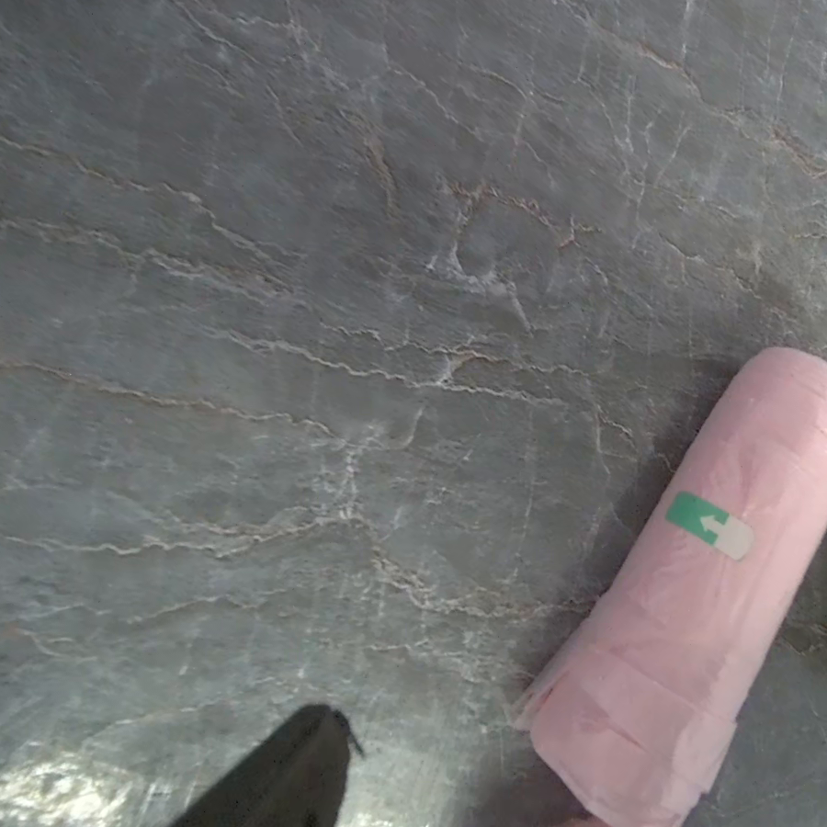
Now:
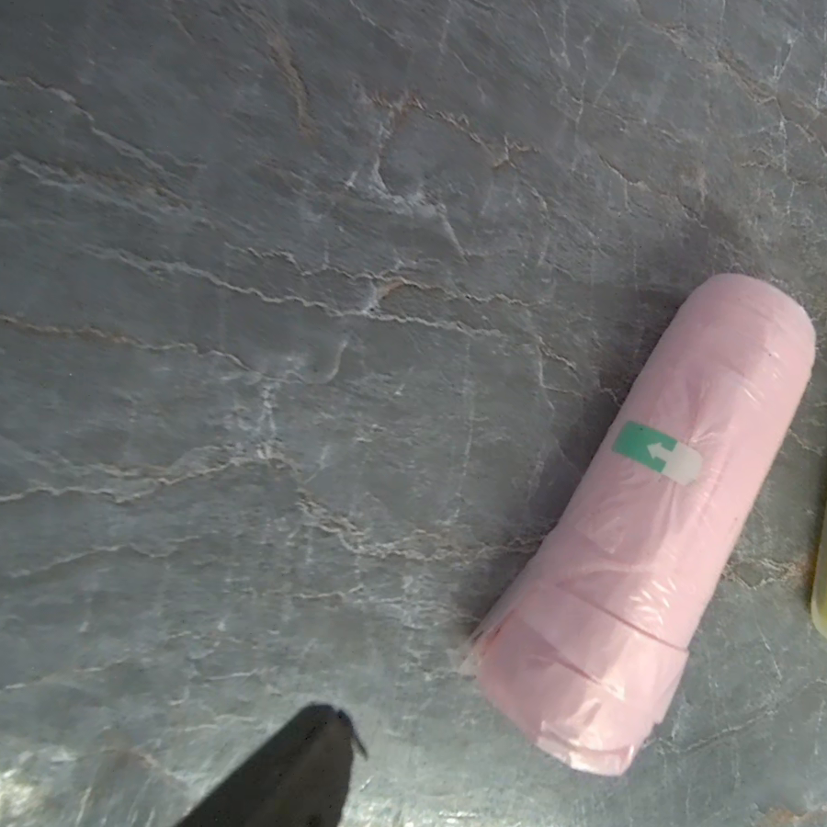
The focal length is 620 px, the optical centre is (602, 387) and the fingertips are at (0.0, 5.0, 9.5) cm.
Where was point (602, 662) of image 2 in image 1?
[651, 731]
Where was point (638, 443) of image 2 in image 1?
[690, 514]
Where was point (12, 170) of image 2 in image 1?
[146, 263]
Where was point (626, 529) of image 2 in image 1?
[678, 600]
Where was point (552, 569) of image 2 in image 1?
[605, 634]
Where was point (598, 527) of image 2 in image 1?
[650, 596]
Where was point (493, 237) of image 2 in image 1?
[558, 312]
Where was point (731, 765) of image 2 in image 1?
out of view
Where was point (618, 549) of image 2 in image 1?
[670, 619]
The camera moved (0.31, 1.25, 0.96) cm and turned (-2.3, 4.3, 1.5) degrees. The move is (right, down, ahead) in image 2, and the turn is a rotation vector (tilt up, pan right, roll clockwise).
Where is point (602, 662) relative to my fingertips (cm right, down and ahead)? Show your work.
Same point in image 1: (651, 731)
Lens distortion: small, but non-square pixels can throw off triangulation
Depth ≈ 16.0 cm
Right of the camera ≈ 0.0 cm
Down from the camera ≈ 6.7 cm
From the fingertips = (right, down, depth) - fingertips = (0.0, 6.7, 16.0) - (0.0, 5.0, 9.5) = (0.0, 1.7, 6.5) cm
Between the fingers? no
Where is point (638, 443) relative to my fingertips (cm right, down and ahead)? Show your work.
Same point in image 1: (690, 514)
Lens distortion: small, but non-square pixels can throw off triangulation
Depth ≈ 18.1 cm
Right of the camera = (x - centre x) * depth / focal length = (638 - 602) * 18.1 / 620 = 1.1 cm
Down from the camera = (y - centre y) * depth / focal length = (443 - 387) * 18.1 / 620 = 1.6 cm
From the fingertips = (right, down, depth) - fingertips = (1.1, 1.6, 18.1) - (0.0, 5.0, 9.5) = (1.1, -3.4, 8.6) cm
Between the fingers? no
